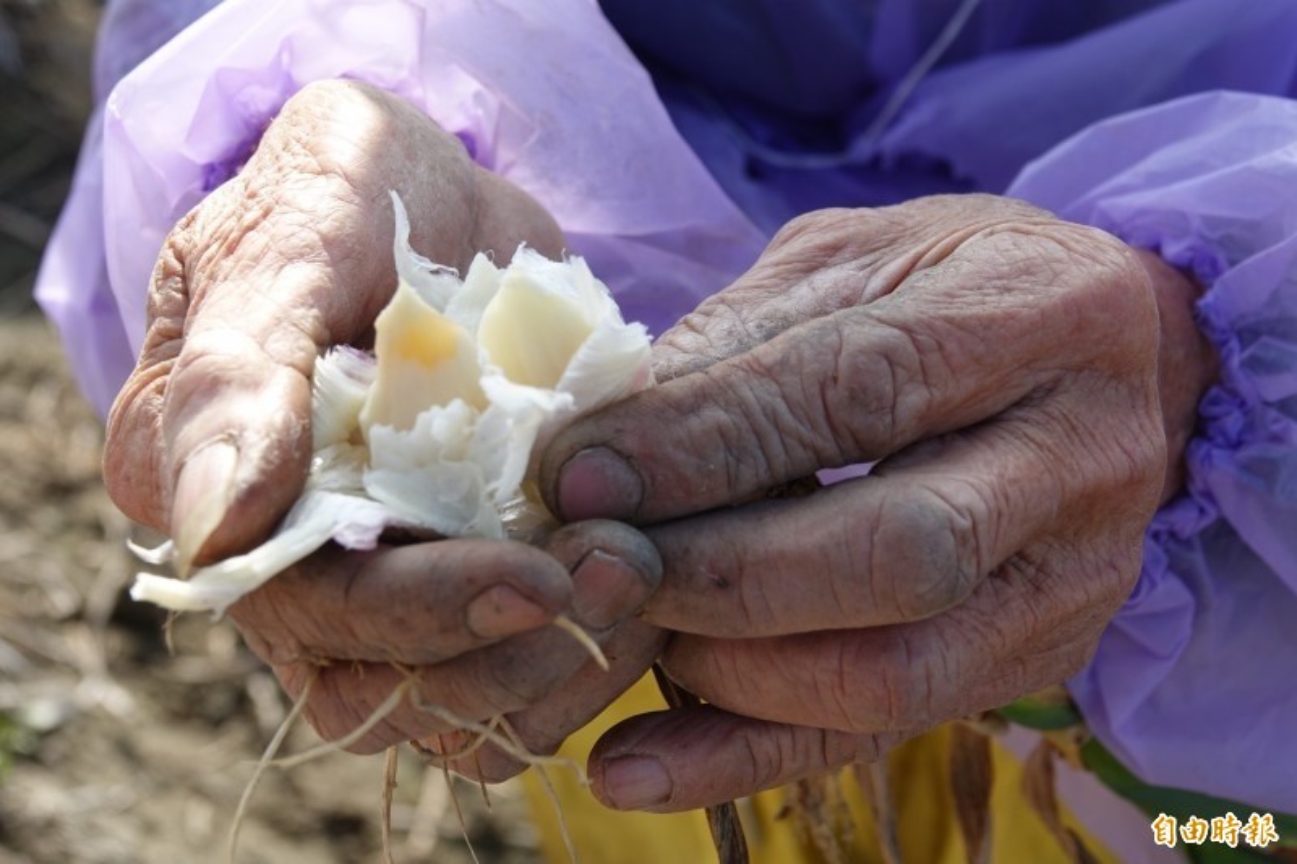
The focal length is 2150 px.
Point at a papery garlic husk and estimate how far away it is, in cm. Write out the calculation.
Location: (438, 412)
Edges: (166, 607), (603, 286)
Size in pixels = √((603 - 166)² + (607 - 286)²) = 542 px
Real size ≈ 8.8 cm
Distance from the camera = focal length · real size / size in pixels = 2150 · 8.8 / 542 = 34.9 cm
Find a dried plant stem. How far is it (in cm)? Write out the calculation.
Location: (719, 812)
Edges: (655, 663), (740, 863)
Size in pixels = √((740 - 655)² + (863 - 663)²) = 217 px
Real size ≈ 4.0 cm
Distance from the camera = focal length · real size / size in pixels = 2150 · 4.0 / 217 = 39.6 cm
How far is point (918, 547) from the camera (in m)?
0.343
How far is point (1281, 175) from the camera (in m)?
0.438
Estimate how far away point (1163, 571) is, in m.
0.439
